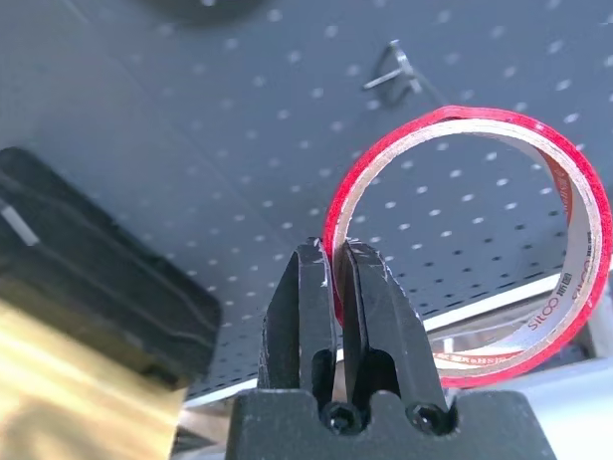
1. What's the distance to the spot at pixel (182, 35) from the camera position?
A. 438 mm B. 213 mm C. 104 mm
B
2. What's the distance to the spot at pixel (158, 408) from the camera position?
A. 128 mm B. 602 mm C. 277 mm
C
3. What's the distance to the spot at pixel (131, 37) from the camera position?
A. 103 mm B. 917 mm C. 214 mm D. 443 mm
C
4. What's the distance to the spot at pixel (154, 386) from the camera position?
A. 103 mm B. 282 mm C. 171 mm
B
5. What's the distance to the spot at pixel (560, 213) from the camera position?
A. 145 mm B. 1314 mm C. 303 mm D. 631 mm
C
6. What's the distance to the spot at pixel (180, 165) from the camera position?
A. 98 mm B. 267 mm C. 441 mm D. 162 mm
B
